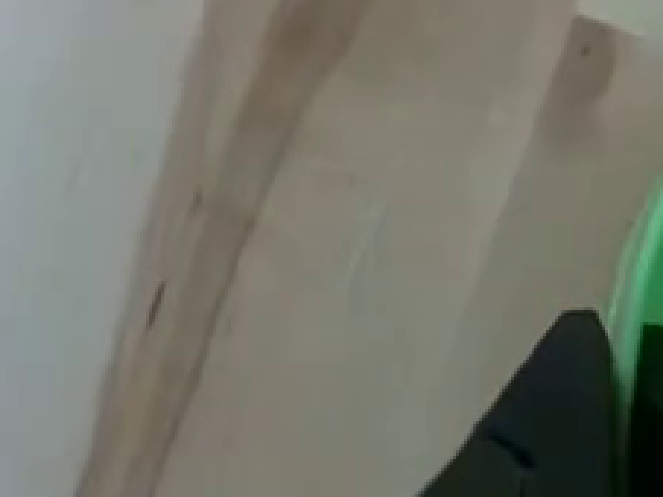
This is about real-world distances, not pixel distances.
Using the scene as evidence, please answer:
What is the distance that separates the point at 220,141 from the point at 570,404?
0.279ft

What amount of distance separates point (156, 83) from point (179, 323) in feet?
0.120

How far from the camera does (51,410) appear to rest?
15.3 centimetres

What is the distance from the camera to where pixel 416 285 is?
5.75 inches

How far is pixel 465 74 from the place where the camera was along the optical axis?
14.6 cm

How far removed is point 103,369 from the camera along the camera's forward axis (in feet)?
0.500

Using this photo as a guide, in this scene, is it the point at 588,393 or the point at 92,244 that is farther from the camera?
the point at 92,244

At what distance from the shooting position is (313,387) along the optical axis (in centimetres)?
14.8

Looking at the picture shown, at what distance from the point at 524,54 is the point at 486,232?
29mm

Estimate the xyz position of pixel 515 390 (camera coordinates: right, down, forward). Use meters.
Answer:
(0.017, 0.013, 0.085)

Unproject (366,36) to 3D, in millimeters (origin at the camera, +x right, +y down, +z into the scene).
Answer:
(6, -33, 148)

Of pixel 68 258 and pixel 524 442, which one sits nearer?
pixel 524 442

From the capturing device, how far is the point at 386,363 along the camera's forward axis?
14.6cm

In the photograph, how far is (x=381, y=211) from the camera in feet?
0.483

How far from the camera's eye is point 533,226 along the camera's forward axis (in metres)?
0.144

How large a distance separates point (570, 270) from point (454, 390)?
25mm

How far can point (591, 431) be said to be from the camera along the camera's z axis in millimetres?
75

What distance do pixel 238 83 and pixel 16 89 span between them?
0.033 m

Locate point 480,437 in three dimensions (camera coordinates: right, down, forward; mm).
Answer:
(12, 15, 76)

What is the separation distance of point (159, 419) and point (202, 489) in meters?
0.012
